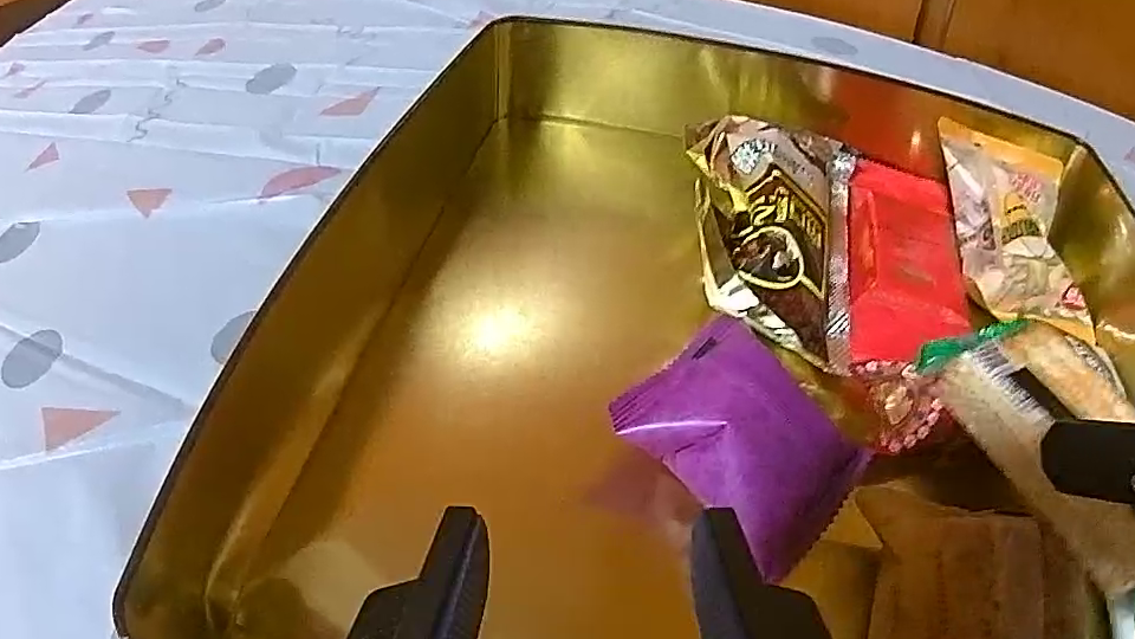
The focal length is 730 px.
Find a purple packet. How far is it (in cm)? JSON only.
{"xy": [730, 443], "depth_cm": 17.1}
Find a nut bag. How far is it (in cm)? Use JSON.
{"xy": [1005, 227], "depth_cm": 24.5}
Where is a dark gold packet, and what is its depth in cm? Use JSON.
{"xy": [763, 227], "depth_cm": 22.9}
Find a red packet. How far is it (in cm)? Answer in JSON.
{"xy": [900, 263], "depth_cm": 24.6}
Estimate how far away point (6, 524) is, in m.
0.17
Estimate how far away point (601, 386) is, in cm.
22.2
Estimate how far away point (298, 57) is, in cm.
38.8
